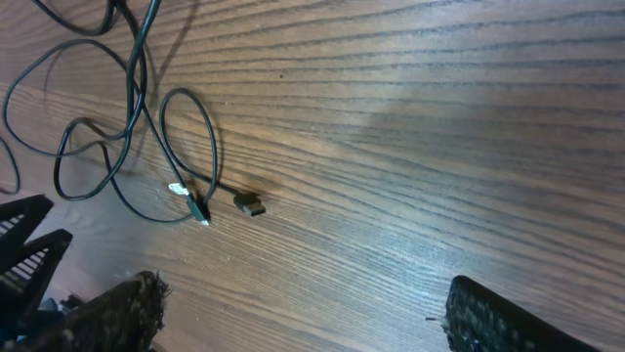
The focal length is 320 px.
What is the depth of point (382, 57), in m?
0.168
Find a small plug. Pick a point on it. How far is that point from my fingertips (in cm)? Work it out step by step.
Where the fingertips would meet: pixel (309, 290), depth ~ 9.5 cm
Small plug: pixel (198, 209), depth ~ 27.8 cm
Ahead = object depth - fingertip depth = 27.8 - 9.5 = 18.3 cm
Right of the fingertips ~ -9.7 cm
Down from the fingertips ~ -0.4 cm
Straight-line distance = sqrt(ahead**2 + right**2 + down**2) = sqrt(18.3**2 + (-9.7)**2 + (-0.4)**2) = 20.7 cm
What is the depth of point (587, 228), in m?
0.151
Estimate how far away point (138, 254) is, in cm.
38.1
